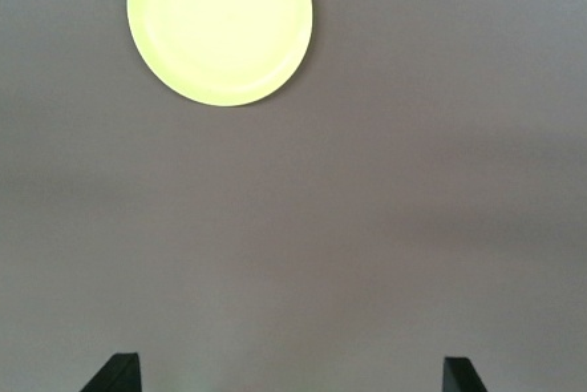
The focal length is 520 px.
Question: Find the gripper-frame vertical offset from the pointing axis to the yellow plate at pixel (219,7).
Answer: up: 19.6 cm

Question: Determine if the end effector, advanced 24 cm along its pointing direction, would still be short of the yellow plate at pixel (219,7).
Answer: yes

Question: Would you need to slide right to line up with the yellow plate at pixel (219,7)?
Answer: no

